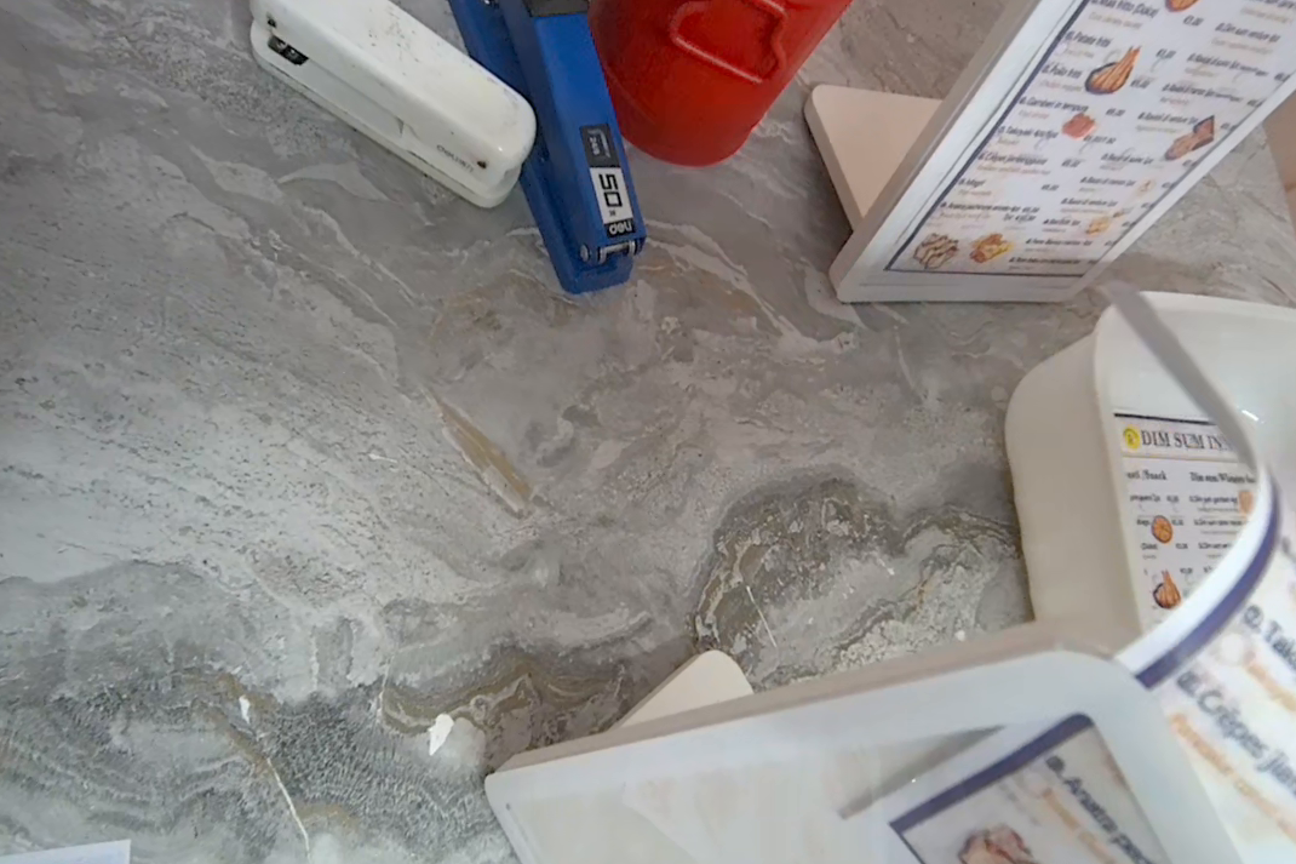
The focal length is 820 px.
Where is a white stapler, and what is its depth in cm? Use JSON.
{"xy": [331, 35], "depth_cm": 27.6}
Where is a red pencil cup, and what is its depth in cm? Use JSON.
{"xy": [718, 5], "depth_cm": 28.5}
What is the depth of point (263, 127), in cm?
29.7
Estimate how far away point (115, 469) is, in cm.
25.6
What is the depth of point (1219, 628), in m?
0.12
